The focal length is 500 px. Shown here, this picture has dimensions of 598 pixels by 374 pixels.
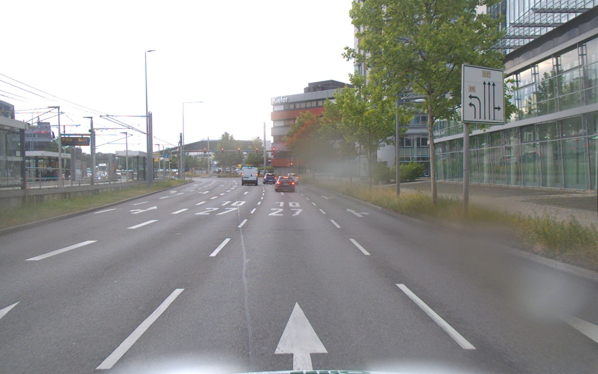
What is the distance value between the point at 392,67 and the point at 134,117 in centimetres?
3781

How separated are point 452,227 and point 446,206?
10.4 feet

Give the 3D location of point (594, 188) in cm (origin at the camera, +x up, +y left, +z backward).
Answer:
(-24, -1575, -2724)

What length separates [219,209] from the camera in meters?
23.7

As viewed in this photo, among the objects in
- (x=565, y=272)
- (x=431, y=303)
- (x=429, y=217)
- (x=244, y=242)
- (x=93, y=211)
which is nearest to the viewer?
(x=431, y=303)

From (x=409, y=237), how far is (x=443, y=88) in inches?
274

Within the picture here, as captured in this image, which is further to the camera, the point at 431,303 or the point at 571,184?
the point at 571,184

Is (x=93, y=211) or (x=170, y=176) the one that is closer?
(x=93, y=211)

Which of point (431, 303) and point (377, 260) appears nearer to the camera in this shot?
point (431, 303)

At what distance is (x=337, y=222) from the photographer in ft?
59.4

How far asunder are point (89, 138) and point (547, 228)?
28.9m

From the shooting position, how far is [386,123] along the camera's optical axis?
1475 inches

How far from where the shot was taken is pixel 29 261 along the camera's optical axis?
945cm

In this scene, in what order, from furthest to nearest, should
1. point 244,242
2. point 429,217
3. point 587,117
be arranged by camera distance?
point 587,117 > point 429,217 > point 244,242

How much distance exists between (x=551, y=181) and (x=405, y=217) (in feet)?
52.5

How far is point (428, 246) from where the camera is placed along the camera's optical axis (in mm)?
12090

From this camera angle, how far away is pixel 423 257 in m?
10.3

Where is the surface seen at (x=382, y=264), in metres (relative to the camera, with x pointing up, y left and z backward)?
(-1.43, -1.46, -9.34)

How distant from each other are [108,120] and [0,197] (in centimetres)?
3230

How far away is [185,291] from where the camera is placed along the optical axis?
22.7 ft

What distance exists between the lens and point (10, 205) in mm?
19755

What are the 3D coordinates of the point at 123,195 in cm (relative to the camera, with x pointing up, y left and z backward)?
(-72, 1168, -3252)

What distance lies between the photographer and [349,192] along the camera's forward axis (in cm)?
3909
